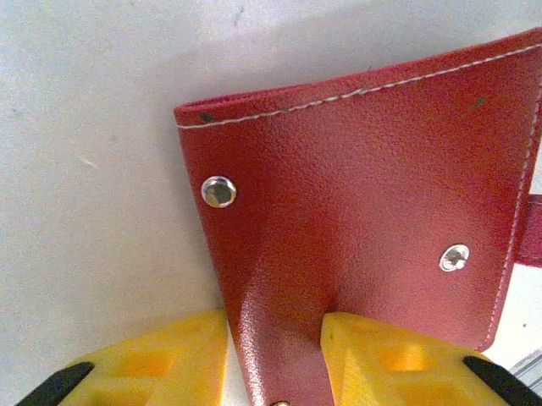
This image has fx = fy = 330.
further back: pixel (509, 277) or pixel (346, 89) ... pixel (509, 277)
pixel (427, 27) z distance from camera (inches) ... 3
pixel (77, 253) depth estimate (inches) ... 3
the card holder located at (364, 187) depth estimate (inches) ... 3
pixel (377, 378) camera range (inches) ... 2
